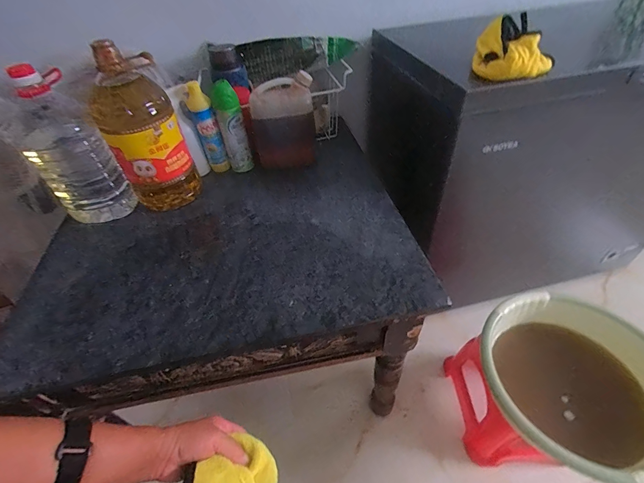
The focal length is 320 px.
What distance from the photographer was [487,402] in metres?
0.856

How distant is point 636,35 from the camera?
1261 millimetres

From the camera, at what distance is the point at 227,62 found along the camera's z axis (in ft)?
3.359

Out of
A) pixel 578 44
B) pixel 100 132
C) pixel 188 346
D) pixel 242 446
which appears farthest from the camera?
pixel 578 44

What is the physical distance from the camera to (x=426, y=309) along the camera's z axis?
0.569 m

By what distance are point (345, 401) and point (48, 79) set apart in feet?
3.740

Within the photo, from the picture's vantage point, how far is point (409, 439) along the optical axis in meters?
0.941

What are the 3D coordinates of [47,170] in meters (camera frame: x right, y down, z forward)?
(-0.623, -0.161, 0.733)

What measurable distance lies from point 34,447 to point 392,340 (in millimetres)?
525

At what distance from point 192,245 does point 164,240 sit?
70 millimetres

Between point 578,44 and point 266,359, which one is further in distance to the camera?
point 578,44

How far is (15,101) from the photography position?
30.96 inches

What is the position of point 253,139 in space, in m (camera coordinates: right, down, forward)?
(-0.186, -0.279, 0.884)

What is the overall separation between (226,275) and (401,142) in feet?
2.209

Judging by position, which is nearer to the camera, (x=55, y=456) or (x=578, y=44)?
(x=55, y=456)

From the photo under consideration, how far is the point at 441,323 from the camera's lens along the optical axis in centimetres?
120.2

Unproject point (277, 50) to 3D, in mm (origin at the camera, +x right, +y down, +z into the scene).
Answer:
(-145, -619, 1046)

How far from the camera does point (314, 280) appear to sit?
0.626 meters

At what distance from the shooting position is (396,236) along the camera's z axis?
690mm

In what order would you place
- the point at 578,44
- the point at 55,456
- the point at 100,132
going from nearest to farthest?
the point at 55,456 → the point at 100,132 → the point at 578,44

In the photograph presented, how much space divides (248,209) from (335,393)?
651 mm

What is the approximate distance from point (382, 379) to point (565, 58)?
1544 mm

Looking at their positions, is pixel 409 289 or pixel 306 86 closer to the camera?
pixel 409 289
